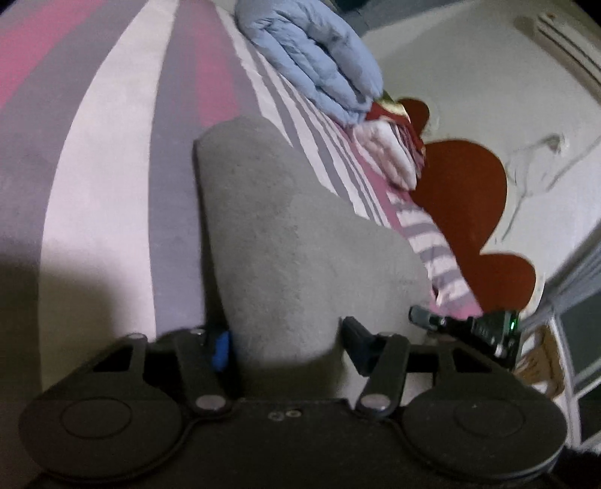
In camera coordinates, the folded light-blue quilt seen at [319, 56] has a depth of 66.6 centimeters.
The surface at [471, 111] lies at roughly 116.2 centimeters from the camera.
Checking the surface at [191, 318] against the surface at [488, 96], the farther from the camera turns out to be the surface at [488, 96].
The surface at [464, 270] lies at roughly 109.6 centimeters from the camera.
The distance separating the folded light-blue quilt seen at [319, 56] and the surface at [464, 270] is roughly 104.4 centimeters.
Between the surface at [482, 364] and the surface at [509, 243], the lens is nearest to the surface at [482, 364].
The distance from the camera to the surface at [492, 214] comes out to 104.7 centimeters.
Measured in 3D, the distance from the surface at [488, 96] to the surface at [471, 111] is 17.0 centimeters.
